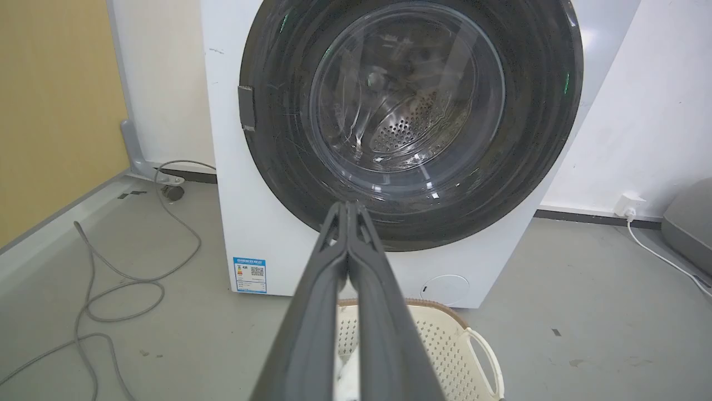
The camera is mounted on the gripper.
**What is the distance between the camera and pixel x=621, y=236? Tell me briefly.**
Judging by eye, pixel x=621, y=236 is 114.6 cm from the camera.

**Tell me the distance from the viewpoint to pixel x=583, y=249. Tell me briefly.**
Pixel x=583, y=249 appears at a camera distance of 102.7 cm.

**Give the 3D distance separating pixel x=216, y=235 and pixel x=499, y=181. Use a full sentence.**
The vector from pixel x=216, y=235 to pixel x=499, y=181 has a length of 79.4 cm.

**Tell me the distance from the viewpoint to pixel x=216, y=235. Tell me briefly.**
The depth of pixel x=216, y=235 is 84.6 cm.

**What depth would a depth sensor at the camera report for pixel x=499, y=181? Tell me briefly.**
Pixel x=499, y=181 has a depth from the camera of 46.7 cm.

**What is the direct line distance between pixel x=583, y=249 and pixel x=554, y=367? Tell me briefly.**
The distance separating pixel x=583, y=249 and pixel x=554, y=367 is roughly 62.0 cm.

